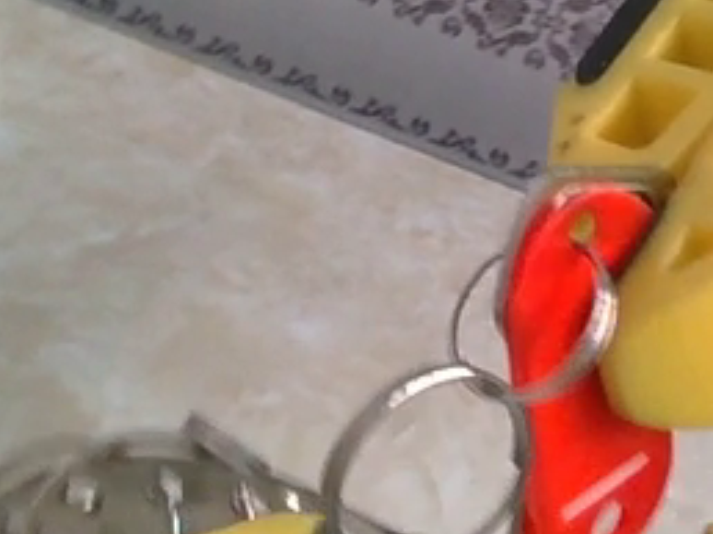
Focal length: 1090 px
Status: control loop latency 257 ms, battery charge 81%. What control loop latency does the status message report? The reported control loop latency is 257 ms.
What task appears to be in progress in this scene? A yellow gripper appears to be handling an item attached to metal rings.
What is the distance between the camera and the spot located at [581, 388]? The camera is 4.5 in from the spot located at [581, 388].
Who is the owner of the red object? The photo cannot show that.
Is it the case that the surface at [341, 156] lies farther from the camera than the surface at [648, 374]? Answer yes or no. yes
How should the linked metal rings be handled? Lift gently, avoiding snags.
